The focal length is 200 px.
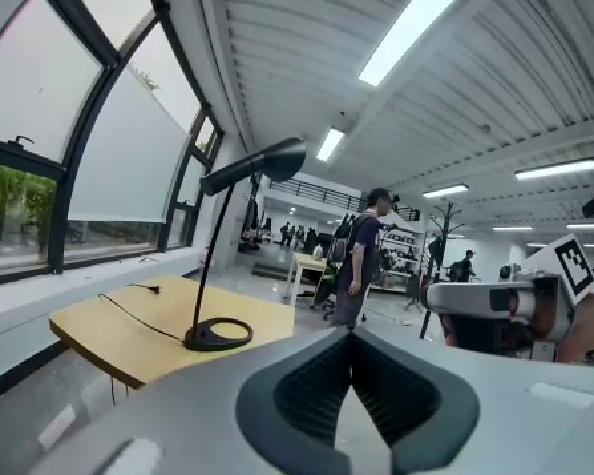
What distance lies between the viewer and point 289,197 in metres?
4.765

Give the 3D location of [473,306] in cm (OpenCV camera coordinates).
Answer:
(16.3, 7.0, 13.9)

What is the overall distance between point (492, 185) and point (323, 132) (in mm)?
3510

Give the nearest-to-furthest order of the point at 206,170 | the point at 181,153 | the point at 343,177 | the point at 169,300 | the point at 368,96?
the point at 169,300, the point at 368,96, the point at 181,153, the point at 206,170, the point at 343,177

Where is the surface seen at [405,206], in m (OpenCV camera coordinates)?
(2.519, -0.718, 4.181)

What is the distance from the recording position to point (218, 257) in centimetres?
368.8

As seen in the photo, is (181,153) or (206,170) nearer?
(181,153)

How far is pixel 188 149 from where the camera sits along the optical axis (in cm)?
265.8

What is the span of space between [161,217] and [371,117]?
3078mm

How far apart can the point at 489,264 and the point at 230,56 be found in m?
6.351

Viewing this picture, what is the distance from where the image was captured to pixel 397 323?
8.848 feet

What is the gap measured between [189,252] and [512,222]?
23.441ft

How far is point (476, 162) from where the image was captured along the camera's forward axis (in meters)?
2.235

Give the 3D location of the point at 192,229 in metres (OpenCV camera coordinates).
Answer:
(-1.905, -0.130, 3.608)

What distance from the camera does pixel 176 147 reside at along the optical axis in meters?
2.411

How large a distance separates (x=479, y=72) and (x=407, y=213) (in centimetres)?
348.5

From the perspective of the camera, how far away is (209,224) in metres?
3.622

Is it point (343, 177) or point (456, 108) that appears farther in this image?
point (343, 177)

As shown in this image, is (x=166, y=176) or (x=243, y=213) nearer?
(x=166, y=176)

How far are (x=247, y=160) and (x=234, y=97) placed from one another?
289.8cm

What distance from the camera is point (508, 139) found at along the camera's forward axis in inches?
59.71

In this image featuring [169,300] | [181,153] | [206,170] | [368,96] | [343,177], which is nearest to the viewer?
[169,300]

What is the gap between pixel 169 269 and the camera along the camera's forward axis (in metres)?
2.514
